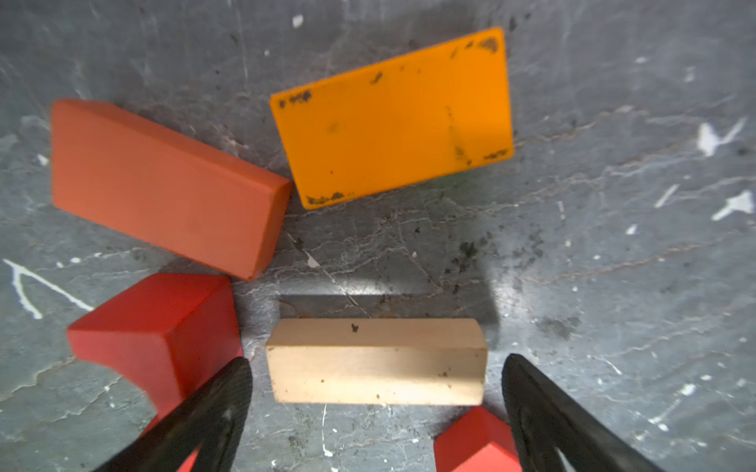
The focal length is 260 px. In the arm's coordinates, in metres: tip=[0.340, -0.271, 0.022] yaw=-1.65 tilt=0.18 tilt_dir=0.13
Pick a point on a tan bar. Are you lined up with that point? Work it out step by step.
Tan bar: pixel (376, 368)
Where the gripper would land: (375, 375)
Offset right in the picture ≈ 0.001 m
Offset up in the picture ≈ 0.005 m
Picture right, in the arm's axes = (cos(yaw), sin(yaw)) = (cos(-1.65), sin(-1.65)) = (-0.079, -0.997)
Picture up, in the arm's axes = (-sin(yaw), cos(yaw)) = (0.997, -0.079)
Move = offset right · picture right + offset up · picture up = 0.001 · (-0.079, -0.997) + 0.005 · (0.997, -0.079) = (0.005, -0.001) m
Goal = tip + move = (0.340, -0.271) + (0.005, -0.001) = (0.345, -0.272) m
Length of the move = √(0.005² + (-0.001)²) = 0.005 m
Lined up (within 0.02 m)? 0.005 < 0.02, so yes
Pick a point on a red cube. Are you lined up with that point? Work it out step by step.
Red cube: pixel (475, 443)
Where the gripper would land: (375, 375)
Offset right in the picture ≈ 0.039 m
Offset up in the picture ≈ -0.032 m
Picture right, in the arm's axes = (cos(yaw), sin(yaw)) = (cos(-1.65), sin(-1.65)) = (-0.079, -0.997)
Picture up, in the arm's axes = (-sin(yaw), cos(yaw)) = (0.997, -0.079)
Move = offset right · picture right + offset up · picture up = 0.039 · (-0.079, -0.997) + (-0.032) · (0.997, -0.079) = (-0.035, -0.036) m
Goal = tip + move = (0.340, -0.271) + (-0.035, -0.036) = (0.305, -0.307) m
Length of the move = √((-0.035)² + (-0.036)²) = 0.050 m
Lined up (within 0.02 m)? 0.050 ≥ 0.02, so no
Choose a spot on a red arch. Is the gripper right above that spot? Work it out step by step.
Red arch: pixel (160, 327)
Where the gripper would land: (375, 375)
Offset right in the picture ≈ -0.059 m
Offset up in the picture ≈ 0.028 m
Picture right, in the arm's axes = (cos(yaw), sin(yaw)) = (cos(-1.65), sin(-1.65)) = (-0.079, -0.997)
Picture up, in the arm's axes = (-sin(yaw), cos(yaw)) = (0.997, -0.079)
Move = offset right · picture right + offset up · picture up = -0.059 · (-0.079, -0.997) + 0.028 · (0.997, -0.079) = (0.033, 0.057) m
Goal = tip + move = (0.340, -0.271) + (0.033, 0.057) = (0.373, -0.214) m
Length of the move = √(0.033² + 0.057²) = 0.066 m
Lined up (within 0.02 m)? 0.066 ≥ 0.02, so no
